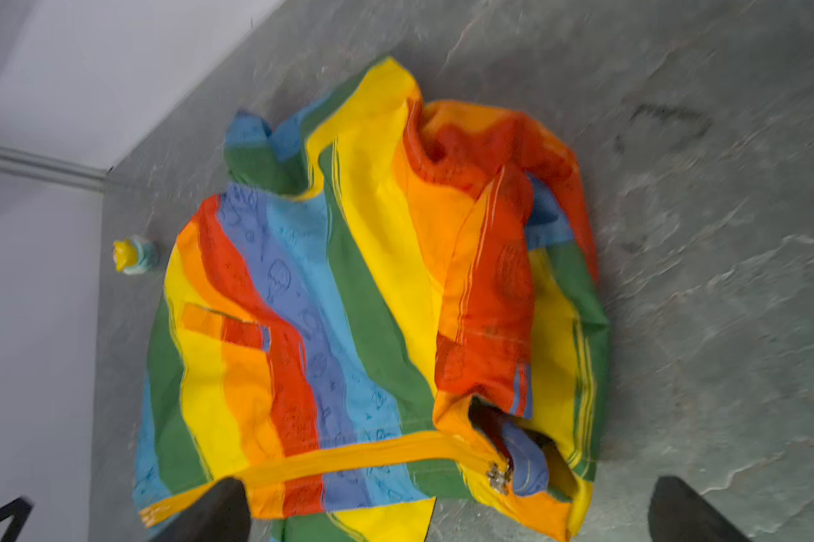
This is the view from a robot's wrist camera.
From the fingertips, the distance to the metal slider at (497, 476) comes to 4.1 in.
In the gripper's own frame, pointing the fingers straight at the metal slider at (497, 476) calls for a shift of 0.9 in right and 3.0 in down.
